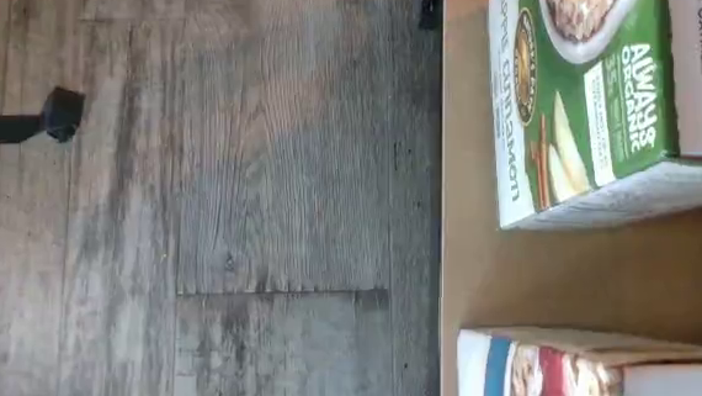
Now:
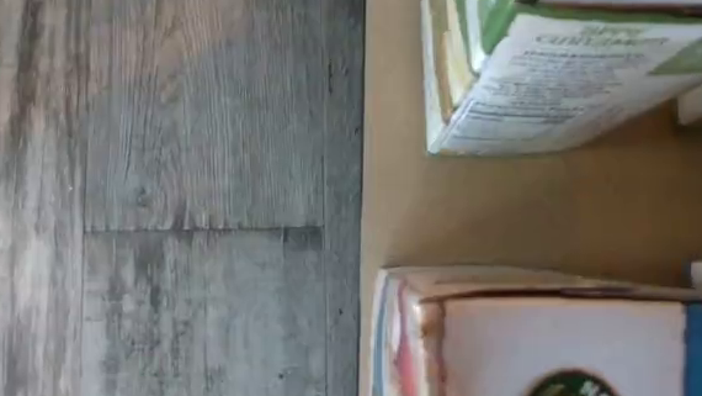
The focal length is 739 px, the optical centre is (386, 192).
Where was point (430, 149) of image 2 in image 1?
[503, 226]
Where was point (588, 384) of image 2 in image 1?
out of view
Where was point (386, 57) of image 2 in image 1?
[461, 147]
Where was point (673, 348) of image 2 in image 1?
out of view
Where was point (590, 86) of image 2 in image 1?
[682, 197]
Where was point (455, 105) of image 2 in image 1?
[558, 202]
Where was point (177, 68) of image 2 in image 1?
[260, 148]
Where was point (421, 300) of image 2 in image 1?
[605, 366]
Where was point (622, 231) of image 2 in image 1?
[666, 297]
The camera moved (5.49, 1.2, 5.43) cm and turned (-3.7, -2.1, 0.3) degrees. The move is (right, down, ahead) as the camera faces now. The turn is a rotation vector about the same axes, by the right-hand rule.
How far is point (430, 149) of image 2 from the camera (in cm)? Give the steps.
Match in image 1: (503, 226)
Lens distortion: small
With the camera's turn undone = (503, 226) rotated by (3.7, 2.1, -0.3) degrees = (531, 178)
Shift in x = 531 - 430 = 101 px
Pixels from centre = 531 - 386 = 145 px
Depth = (focal length × move right - pixels from centre × move ahead) / shift = (739 × 5.49 - 145 × 5.43) / 101 = (4057.11 - 787.35) / 101 = 3269.76 / 101 = 32.4 cm
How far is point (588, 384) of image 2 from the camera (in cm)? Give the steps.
Match in image 1: out of view, so can't triangulate
Depth by eye ≈ 13.0 cm
